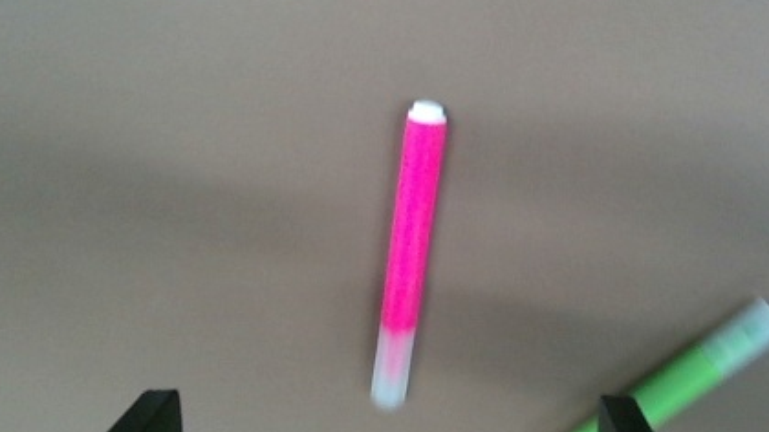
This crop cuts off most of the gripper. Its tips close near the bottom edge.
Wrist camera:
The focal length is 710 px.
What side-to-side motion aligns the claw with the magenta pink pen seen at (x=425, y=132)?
0.5 centimeters right
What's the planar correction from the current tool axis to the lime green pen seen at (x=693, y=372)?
11.8 centimeters right, then 4.9 centimeters down
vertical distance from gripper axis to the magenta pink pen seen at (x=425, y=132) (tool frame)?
5.5 centimeters up
